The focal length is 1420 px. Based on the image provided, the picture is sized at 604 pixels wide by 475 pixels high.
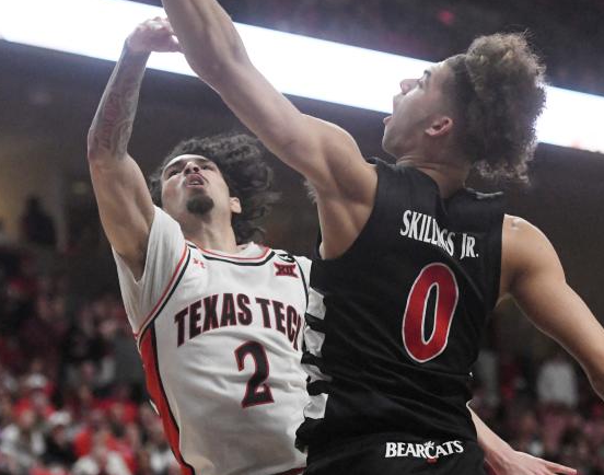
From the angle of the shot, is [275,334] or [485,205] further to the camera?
[275,334]

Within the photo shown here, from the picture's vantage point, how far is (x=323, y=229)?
3.39 meters

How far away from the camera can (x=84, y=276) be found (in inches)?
784

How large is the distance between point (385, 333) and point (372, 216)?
0.28 m

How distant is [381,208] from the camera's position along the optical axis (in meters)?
3.34

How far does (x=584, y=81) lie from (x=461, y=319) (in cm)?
1879

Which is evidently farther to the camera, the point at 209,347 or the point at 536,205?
the point at 536,205

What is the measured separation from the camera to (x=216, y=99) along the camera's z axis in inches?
723

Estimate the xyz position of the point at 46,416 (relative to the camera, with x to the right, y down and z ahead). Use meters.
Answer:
(-2.30, 1.61, 12.85)

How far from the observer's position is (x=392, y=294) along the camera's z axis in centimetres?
337

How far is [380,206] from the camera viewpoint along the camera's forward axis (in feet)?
11.0

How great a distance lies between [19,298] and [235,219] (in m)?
12.0

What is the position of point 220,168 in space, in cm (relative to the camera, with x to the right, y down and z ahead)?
(-30, -25, 515)

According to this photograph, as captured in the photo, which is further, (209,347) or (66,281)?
(66,281)

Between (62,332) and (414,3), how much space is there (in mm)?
8592

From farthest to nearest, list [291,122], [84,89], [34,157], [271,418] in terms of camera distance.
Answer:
[34,157]
[84,89]
[271,418]
[291,122]

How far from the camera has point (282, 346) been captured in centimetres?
449

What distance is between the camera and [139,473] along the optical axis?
12.3 meters

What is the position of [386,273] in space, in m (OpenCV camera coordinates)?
(0.20, 0.08, 3.36)

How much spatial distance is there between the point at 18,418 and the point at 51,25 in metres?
6.03

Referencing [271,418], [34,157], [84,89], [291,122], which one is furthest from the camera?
[34,157]

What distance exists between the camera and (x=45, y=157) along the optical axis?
21.8m

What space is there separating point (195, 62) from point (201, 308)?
1270 mm
